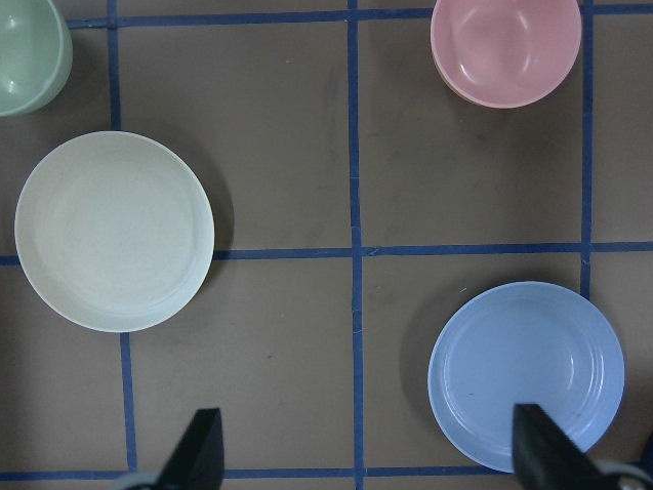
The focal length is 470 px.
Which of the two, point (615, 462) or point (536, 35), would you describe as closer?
point (536, 35)

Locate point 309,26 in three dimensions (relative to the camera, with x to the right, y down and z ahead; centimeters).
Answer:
(-1.8, -22.3, 48.0)

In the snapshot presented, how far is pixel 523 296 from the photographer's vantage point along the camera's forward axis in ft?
1.604

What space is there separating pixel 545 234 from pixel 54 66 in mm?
529

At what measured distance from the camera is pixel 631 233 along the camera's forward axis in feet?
1.607

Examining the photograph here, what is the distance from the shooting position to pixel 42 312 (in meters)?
0.509

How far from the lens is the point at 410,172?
0.489m

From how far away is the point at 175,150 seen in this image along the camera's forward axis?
49.2cm

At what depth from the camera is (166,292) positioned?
0.493 metres

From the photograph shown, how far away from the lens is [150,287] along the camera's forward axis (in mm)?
495

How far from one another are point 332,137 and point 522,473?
39.5cm

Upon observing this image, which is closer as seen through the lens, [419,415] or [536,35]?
[536,35]

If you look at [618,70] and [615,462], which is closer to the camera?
[618,70]

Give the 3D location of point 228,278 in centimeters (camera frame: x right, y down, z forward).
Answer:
(-10.4, 3.5, 50.1)

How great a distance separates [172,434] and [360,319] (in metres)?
0.239

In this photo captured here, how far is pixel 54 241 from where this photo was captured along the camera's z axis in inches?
19.33

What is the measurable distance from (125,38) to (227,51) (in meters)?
0.105

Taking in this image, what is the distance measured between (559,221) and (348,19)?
30.1 cm

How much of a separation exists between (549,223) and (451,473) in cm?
28.8

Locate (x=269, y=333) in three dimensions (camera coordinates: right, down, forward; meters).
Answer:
(-0.061, 0.094, 0.505)

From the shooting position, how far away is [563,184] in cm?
48.7
